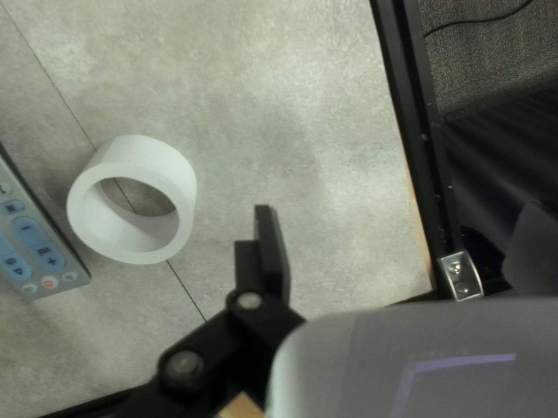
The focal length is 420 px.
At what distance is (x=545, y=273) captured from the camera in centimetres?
14.5

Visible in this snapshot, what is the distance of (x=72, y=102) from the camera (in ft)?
0.737

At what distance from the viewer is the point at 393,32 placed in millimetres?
230

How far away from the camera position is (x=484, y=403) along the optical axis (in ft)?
0.230

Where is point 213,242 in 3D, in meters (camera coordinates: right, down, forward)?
(-0.043, 0.022, 0.279)

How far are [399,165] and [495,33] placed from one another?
1.022m

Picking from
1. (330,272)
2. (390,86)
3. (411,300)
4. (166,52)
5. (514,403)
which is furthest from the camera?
(411,300)

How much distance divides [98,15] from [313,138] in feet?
0.430

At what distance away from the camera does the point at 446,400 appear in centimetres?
7.0

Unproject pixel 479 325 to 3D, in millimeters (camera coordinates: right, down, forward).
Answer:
(38, 22, 84)

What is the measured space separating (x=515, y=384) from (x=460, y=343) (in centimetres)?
1.0

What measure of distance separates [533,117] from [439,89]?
231 mm

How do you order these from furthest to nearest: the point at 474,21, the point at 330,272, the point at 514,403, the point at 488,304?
the point at 474,21 > the point at 330,272 > the point at 488,304 > the point at 514,403

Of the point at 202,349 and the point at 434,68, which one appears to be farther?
the point at 434,68

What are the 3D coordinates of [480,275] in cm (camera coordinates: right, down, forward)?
(13.7, 4.6, 30.6)

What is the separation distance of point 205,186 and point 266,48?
8.7cm

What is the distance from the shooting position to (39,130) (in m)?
0.230

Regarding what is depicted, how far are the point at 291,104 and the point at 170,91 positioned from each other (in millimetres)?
67

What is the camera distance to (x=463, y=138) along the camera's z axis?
1.039 metres

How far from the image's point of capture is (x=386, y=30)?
0.228 meters

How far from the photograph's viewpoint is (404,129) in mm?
258

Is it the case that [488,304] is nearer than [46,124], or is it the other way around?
[488,304]

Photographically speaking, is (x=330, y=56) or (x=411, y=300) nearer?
(x=330, y=56)
